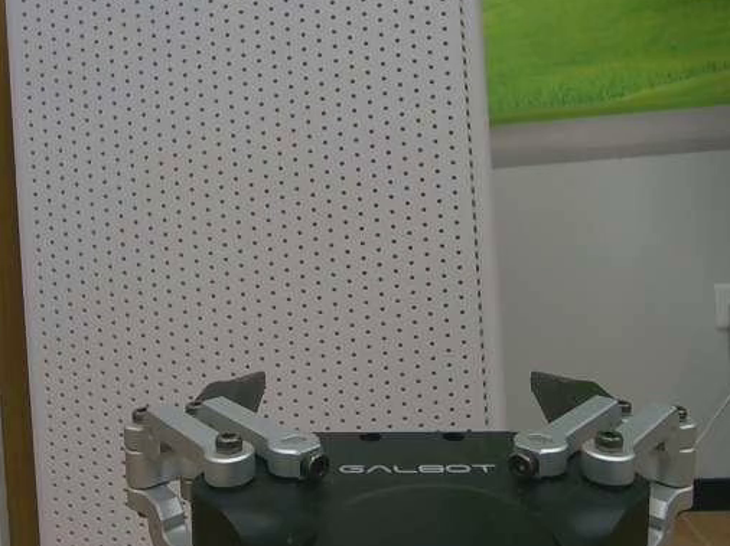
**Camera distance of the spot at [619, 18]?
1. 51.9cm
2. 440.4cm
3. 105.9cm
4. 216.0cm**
3

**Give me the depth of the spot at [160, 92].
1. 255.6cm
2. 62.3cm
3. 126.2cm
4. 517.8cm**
2

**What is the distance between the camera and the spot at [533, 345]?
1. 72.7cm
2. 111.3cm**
2

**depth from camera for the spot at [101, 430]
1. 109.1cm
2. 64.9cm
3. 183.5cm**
2

